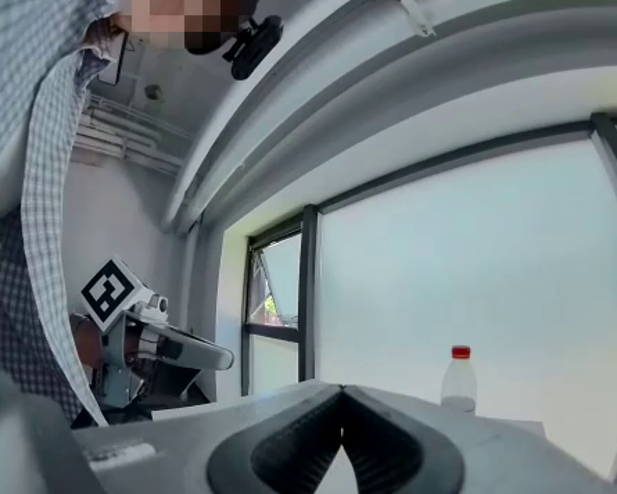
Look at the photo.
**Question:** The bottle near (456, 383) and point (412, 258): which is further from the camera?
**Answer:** point (412, 258)

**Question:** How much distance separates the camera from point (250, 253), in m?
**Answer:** 2.040 m

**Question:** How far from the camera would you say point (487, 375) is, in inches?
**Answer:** 21.0 in

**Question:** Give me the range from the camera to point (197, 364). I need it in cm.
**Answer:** 19.3 cm

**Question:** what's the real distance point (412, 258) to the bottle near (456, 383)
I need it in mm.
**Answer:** 751 mm

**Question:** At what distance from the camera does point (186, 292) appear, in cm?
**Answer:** 211.1 cm

